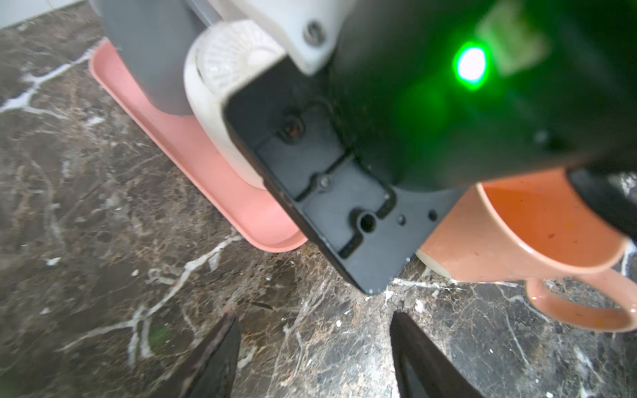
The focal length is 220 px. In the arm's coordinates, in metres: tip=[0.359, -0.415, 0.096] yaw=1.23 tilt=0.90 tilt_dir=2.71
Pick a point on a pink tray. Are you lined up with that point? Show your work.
Pink tray: pixel (248, 206)
Going straight down, the gripper lands at: (301, 318)
Error right in the picture ≈ -0.046 m
Error up in the picture ≈ 0.080 m
Picture right, in the arm's axes = (cos(yaw), sin(yaw)) = (cos(1.23), sin(1.23)) = (0.334, 0.942)
Picture up, in the arm's axes = (-sin(yaw), cos(yaw)) = (-0.942, 0.334)
Move = error right · picture right + error up · picture up = -0.046 · (0.334, 0.942) + 0.080 · (-0.942, 0.334) = (-0.091, -0.017) m
Target = tip + move = (0.359, -0.415) + (-0.091, -0.017) = (0.268, -0.432) m
Length of the move = √((-0.091)² + (-0.017)²) = 0.093 m
Lined up (within 0.02 m)? 0.093 ≥ 0.02, so no
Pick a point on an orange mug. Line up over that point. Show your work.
Orange mug: pixel (523, 245)
Going straight down, the gripper lands at: (301, 318)
Error right in the picture ≈ 0.098 m
Error up in the picture ≈ 0.032 m
Picture right, in the arm's axes = (cos(yaw), sin(yaw)) = (cos(1.23), sin(1.23)) = (0.334, 0.942)
Picture up, in the arm's axes = (-sin(yaw), cos(yaw)) = (-0.942, 0.334)
Move = error right · picture right + error up · picture up = 0.098 · (0.334, 0.942) + 0.032 · (-0.942, 0.334) = (0.003, 0.103) m
Target = tip + move = (0.359, -0.415) + (0.003, 0.103) = (0.362, -0.312) m
Length of the move = √(0.003² + 0.103²) = 0.103 m
Already lined up (within 0.02 m)? 0.103 ≥ 0.02, so no
